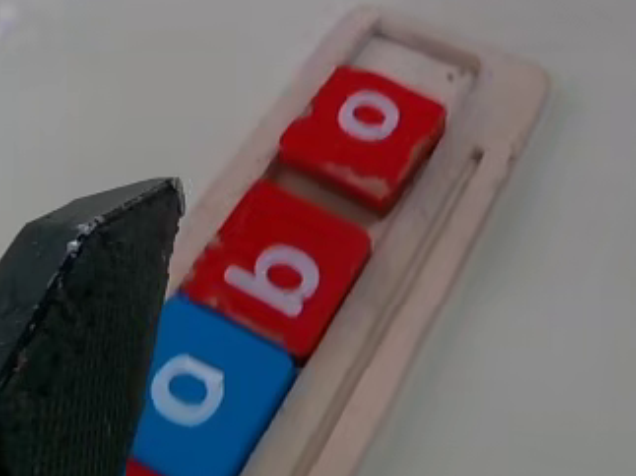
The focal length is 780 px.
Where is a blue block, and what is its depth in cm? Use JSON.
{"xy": [217, 384], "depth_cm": 14.9}
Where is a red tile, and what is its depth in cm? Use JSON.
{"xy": [367, 132], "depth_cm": 18.7}
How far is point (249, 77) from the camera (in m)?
0.211
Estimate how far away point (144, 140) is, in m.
0.198
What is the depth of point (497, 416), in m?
0.156
